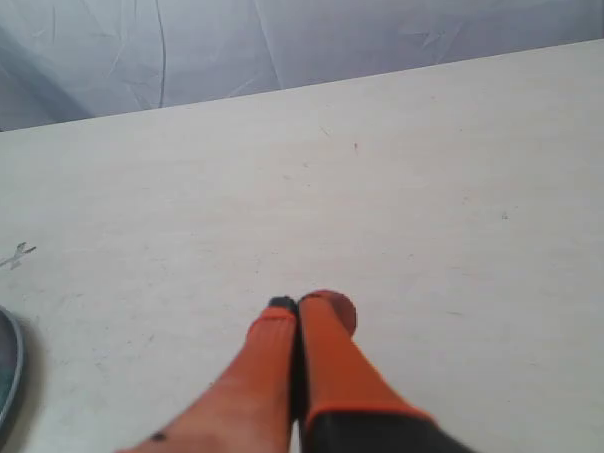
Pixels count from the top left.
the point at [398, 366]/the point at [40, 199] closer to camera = point at [398, 366]
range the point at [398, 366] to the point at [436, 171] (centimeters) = 21
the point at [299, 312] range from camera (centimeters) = 11
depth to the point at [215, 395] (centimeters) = 8
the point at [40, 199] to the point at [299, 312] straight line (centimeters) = 59
